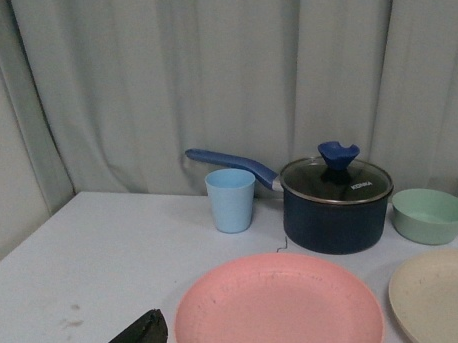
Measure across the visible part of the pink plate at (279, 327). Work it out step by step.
True span ~ 22.2 cm
Edges: (174, 330), (383, 330)
Span in the image = 383 - 174 = 209 px
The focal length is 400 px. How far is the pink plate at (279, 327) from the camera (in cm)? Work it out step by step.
Distance = focal length * true span / span in the image = 400 * 22.2 / 209 = 42.5 cm
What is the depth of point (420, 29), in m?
0.55
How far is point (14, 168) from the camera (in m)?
0.59
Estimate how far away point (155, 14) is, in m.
0.55
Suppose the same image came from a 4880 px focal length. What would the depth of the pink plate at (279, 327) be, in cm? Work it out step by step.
Distance = focal length * true span / span in the image = 4880 * 22.2 / 209 = 518.4 cm
